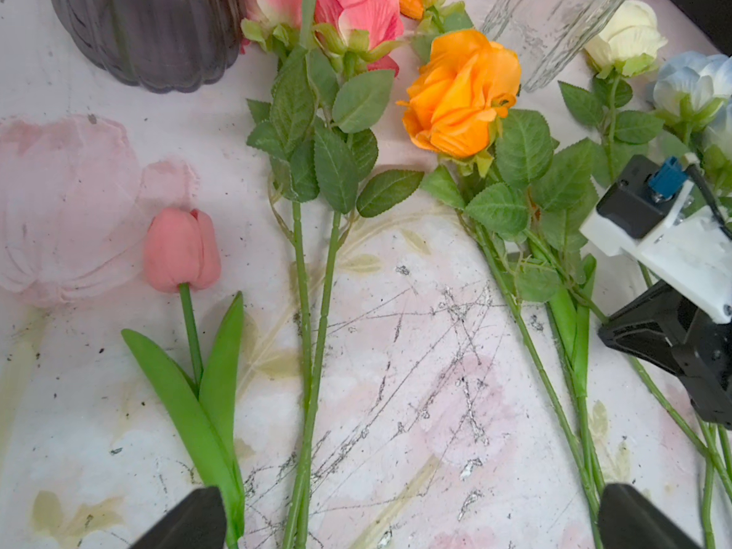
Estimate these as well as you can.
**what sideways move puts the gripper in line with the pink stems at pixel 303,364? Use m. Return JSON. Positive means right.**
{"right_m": -0.064}

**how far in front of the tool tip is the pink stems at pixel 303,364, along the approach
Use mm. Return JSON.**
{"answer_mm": 137}

